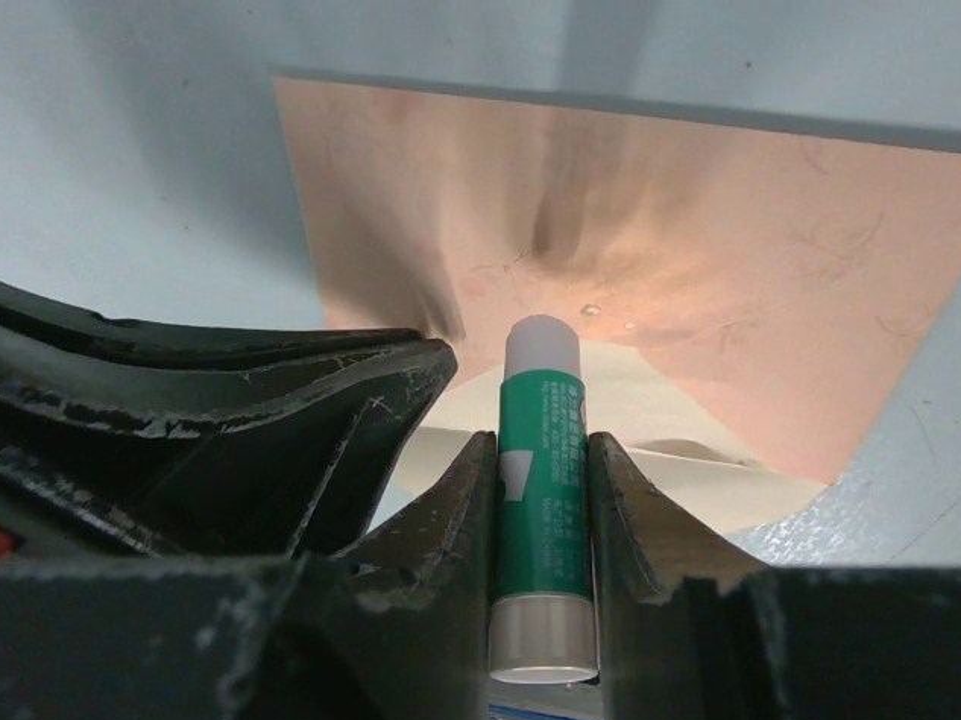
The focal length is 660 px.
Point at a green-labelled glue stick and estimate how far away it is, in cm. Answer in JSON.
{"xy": [542, 596], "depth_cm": 11.8}
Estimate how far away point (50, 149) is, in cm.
16.1
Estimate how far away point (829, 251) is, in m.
0.15
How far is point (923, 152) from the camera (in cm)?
13.5
